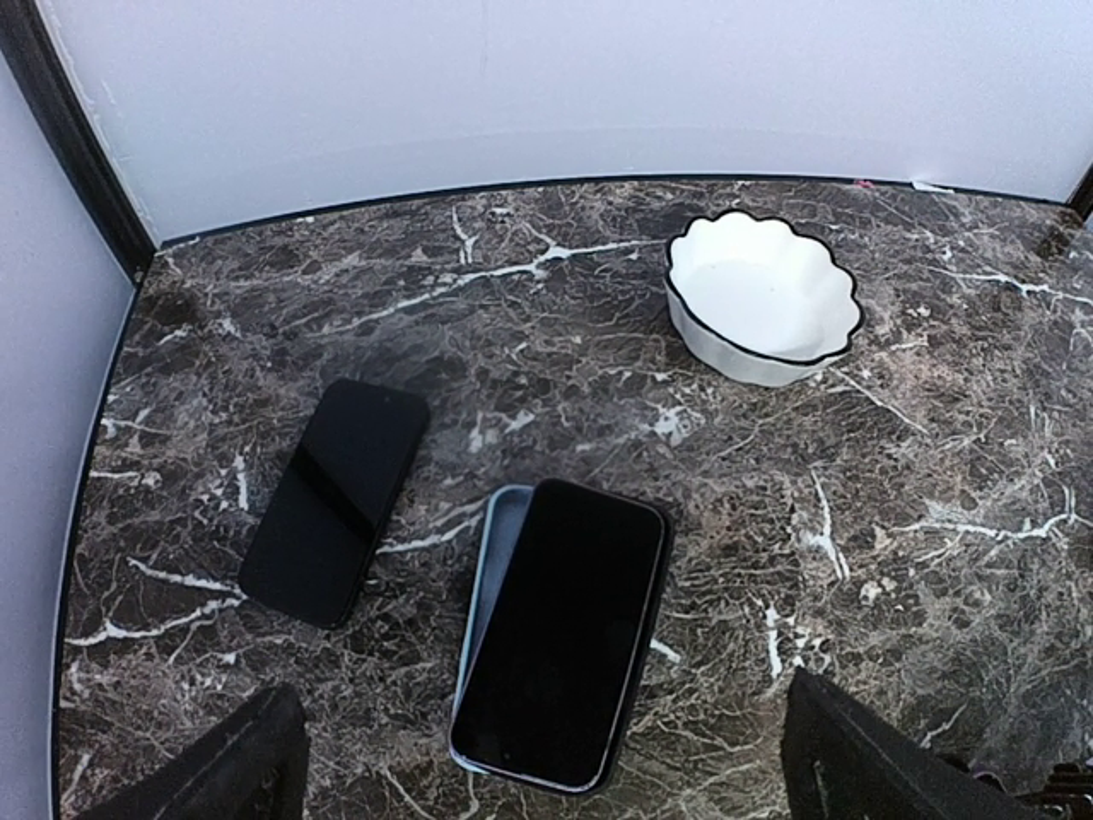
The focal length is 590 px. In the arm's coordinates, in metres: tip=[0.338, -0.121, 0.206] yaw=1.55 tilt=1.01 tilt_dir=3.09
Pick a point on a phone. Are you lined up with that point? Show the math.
Phone: at (316, 538)
Where the gripper would land if lowered straight down: (531, 744)
Error right in the picture ≈ -0.117 m
Error up in the picture ≈ 0.106 m
Picture right, in the arm's axes = (cos(yaw), sin(yaw)) = (cos(1.55), sin(1.55)) = (0.021, 1.000)
Picture up, in the arm's axes = (-sin(yaw), cos(yaw)) = (-1.000, 0.021)
Move = error right × picture right + error up × picture up = -0.117 × (0.021, 1.000) + 0.106 × (-1.000, 0.021) = (-0.108, -0.115) m
Target = tip + move = (0.338, -0.121) + (-0.108, -0.115) = (0.230, -0.236) m
Length of the move = √((-0.108)² + (-0.115)²) = 0.158 m
Lined up (within 0.02 m)? 0.158 ≥ 0.02, so no
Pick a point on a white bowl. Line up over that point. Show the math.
White bowl: at (764, 308)
Where the gripper would land if lowered straight down: (531, 744)
Error right in the picture ≈ 0.167 m
Error up in the picture ≈ 0.270 m
Picture right, in the arm's axes = (cos(yaw), sin(yaw)) = (cos(1.55), sin(1.55)) = (0.021, 1.000)
Picture up, in the arm's axes = (-sin(yaw), cos(yaw)) = (-1.000, 0.021)
Move = error right × picture right + error up × picture up = 0.167 × (0.021, 1.000) + 0.270 × (-1.000, 0.021) = (-0.266, 0.173) m
Target = tip + move = (0.338, -0.121) + (-0.266, 0.173) = (0.072, 0.052) m
Length of the move = √((-0.266)² + 0.173²) = 0.317 m
Already lined up (within 0.02 m)? 0.317 ≥ 0.02, so no
